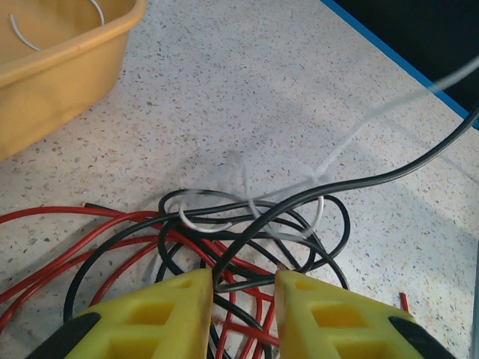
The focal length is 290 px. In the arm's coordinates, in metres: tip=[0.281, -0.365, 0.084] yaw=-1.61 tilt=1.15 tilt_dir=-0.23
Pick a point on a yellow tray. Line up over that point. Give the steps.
Yellow tray: at (50, 84)
Going straight down, the gripper lands at: (188, 323)
Error right in the image ≈ -0.086 m
Error up in the image ≈ 0.080 m
Image right, in the arm's axes = (cos(yaw), sin(yaw)) = (cos(-1.61), sin(-1.61)) = (-0.039, -0.999)
Image up, in the arm's axes = (-sin(yaw), cos(yaw)) = (0.999, -0.039)
Move = error right * image right + error up * image up = -0.086 * (-0.039, -0.999) + 0.080 * (0.999, -0.039) = (0.083, 0.083) m
Target = tip + move = (0.281, -0.365) + (0.083, 0.083) = (0.364, -0.282) m
Length of the move = sqrt(0.083^2 + 0.083^2) = 0.117 m
Lined up before the move (within 0.02 m)? 0.117 >= 0.02, so no
